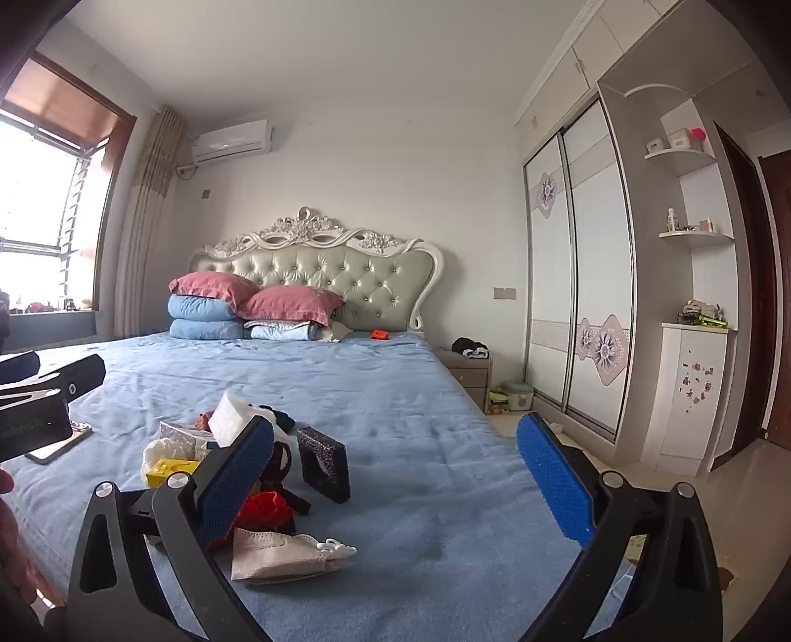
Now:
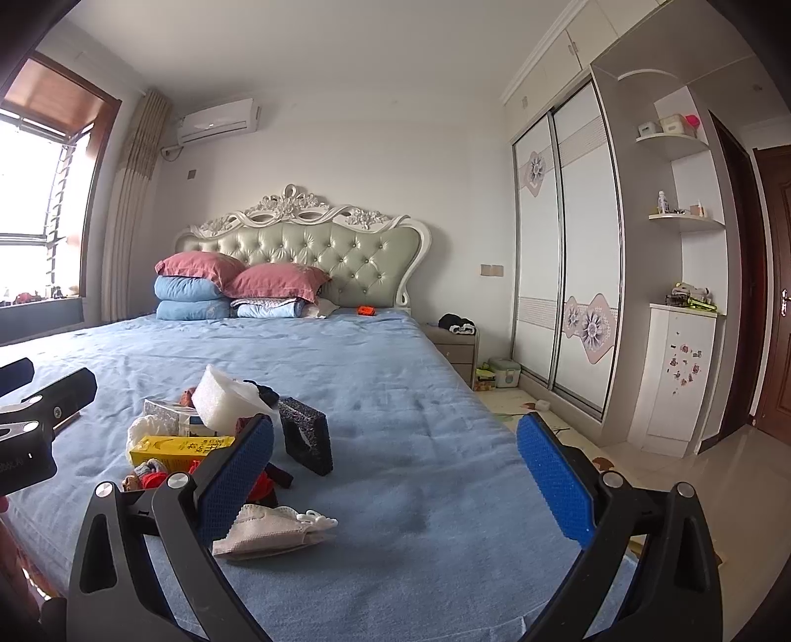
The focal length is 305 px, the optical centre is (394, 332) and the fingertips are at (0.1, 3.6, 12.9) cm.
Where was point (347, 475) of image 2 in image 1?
[365, 503]
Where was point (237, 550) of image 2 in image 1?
[257, 576]
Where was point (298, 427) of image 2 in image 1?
[317, 456]
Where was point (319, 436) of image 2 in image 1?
[338, 466]
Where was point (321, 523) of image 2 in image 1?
[340, 551]
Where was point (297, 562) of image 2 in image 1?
[317, 588]
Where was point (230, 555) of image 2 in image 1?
[250, 580]
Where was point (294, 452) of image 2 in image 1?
[312, 480]
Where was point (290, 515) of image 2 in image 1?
[311, 543]
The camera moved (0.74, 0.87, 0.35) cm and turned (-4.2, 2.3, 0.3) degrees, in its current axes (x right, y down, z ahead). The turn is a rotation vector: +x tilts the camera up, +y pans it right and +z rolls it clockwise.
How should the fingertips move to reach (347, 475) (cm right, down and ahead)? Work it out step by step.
Same point in image 1: (365, 503)
Lens distortion: too large to triangulate
Depth by eye ≈ 28.4 cm
Right of the camera ≈ -4.8 cm
Down from the camera ≈ 14.6 cm
Offset = (right, down, depth) − fingertips = (-4.8, 14.6, 28.4) − (0.1, 3.6, 12.9) = (-4.9, 11.0, 15.5) cm
Between the fingers? no
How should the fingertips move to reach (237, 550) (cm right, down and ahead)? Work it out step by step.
Same point in image 1: (257, 576)
Lens distortion: too large to triangulate
Depth by eye ≈ 14.4 cm
Right of the camera ≈ -10.5 cm
Down from the camera ≈ 14.6 cm
Offset = (right, down, depth) − fingertips = (-10.5, 14.6, 14.4) − (0.1, 3.6, 12.9) = (-10.6, 11.0, 1.5) cm
Between the fingers? no
